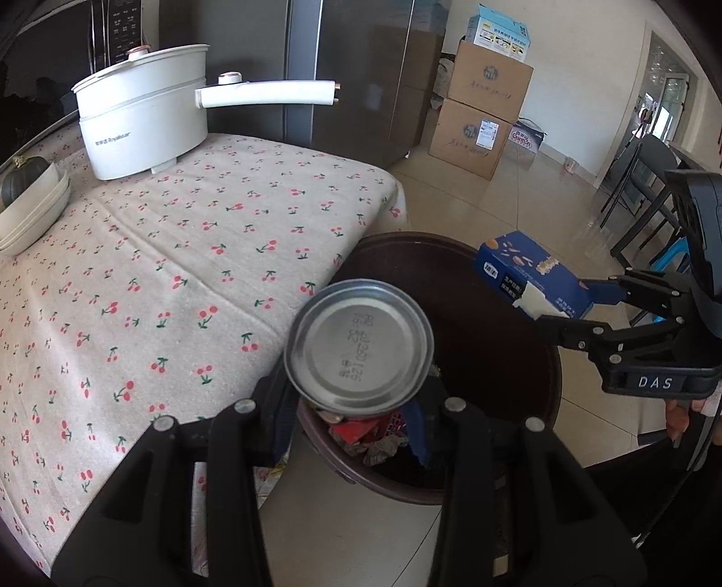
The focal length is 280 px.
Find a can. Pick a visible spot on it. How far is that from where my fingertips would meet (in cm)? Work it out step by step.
Where the fingertips would meet: at (348, 356), depth: about 13.1 cm
Can: at (358, 348), depth: about 9.3 cm
Ahead = object depth - fingertip depth = 9.3 - 13.1 = -3.8 cm
Right of the fingertips: about 0.3 cm
Down from the fingertips: about -1.3 cm
Total distance = sqrt(ahead^2 + right^2 + down^2) = sqrt((-3.8)^2 + 0.3^2 + (-1.3)^2) = 4.0 cm
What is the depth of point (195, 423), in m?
0.072
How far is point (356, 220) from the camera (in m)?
0.250
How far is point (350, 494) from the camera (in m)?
0.342
